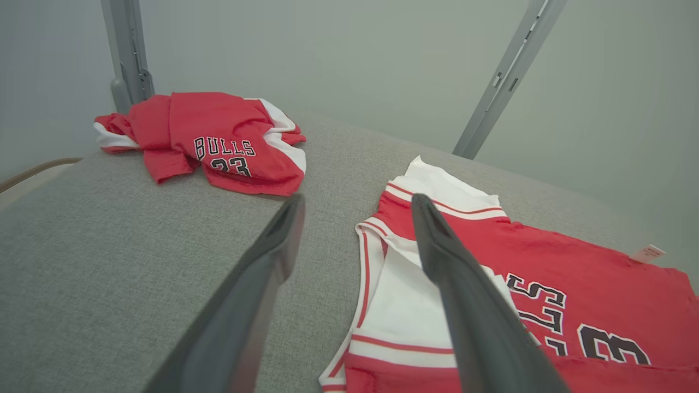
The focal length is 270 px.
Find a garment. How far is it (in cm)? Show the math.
Pixel: (217, 130)
Opposite edges: (94, 127), (302, 150)
Apparent span = sqrt((302 - 94)^2 + (150 - 127)^2) = 209 px
True span ≈ 23.7 cm
Distance = focal length * true span / apparent span = 270 * 23.7 / 209 = 30.6 cm
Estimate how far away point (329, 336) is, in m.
0.198
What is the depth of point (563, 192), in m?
0.494
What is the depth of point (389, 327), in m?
0.201
